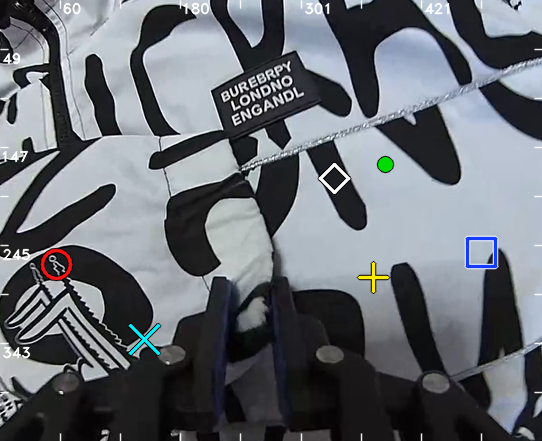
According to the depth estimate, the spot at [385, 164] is 14cm from the camera.
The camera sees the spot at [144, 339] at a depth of 13cm.
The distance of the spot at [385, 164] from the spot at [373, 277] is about 5cm.
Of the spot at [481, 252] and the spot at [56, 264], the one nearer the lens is the spot at [481, 252].
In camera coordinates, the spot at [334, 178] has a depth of 14cm.
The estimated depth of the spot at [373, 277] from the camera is 13cm.
